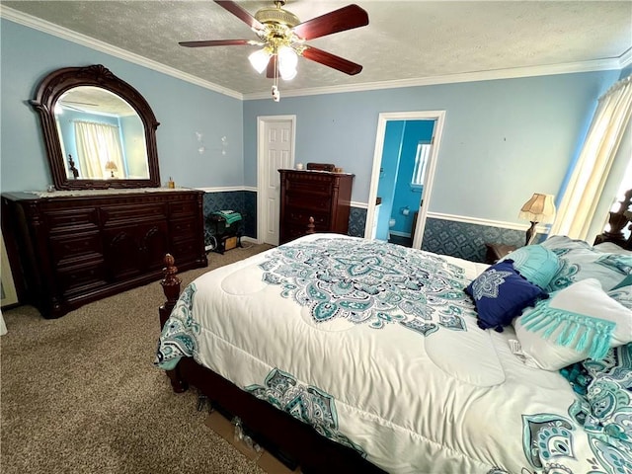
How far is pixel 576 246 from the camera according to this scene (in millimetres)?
1365

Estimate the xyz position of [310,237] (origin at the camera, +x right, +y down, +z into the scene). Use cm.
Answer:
(-5, 0, 228)

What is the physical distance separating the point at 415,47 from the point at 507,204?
1879mm

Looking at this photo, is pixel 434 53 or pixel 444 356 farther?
pixel 434 53

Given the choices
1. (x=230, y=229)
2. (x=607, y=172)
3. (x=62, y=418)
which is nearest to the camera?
(x=62, y=418)

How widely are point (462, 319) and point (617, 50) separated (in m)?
2.72

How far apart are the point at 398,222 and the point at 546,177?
9.90ft

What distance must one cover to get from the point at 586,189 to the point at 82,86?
4.75m

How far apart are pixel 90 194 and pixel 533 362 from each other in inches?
130

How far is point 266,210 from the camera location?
4.25 meters

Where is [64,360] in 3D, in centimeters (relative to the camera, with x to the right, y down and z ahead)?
(-176, 87, 167)

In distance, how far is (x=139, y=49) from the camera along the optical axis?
2445 mm

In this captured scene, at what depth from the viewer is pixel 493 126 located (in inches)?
99.9

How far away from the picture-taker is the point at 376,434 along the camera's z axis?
0.84 m

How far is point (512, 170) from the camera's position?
254 cm

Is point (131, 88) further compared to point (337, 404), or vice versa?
point (131, 88)

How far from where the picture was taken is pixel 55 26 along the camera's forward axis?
2078 mm

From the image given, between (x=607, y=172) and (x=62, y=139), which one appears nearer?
(x=607, y=172)

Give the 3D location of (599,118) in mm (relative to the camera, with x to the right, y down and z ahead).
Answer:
(2437, -1021, 2039)

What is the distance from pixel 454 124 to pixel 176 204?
338 cm

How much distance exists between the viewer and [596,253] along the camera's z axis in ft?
3.95

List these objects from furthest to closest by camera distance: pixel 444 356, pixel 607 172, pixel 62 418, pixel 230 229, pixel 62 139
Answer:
pixel 230 229 → pixel 62 139 → pixel 607 172 → pixel 62 418 → pixel 444 356

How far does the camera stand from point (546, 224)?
8.20 ft
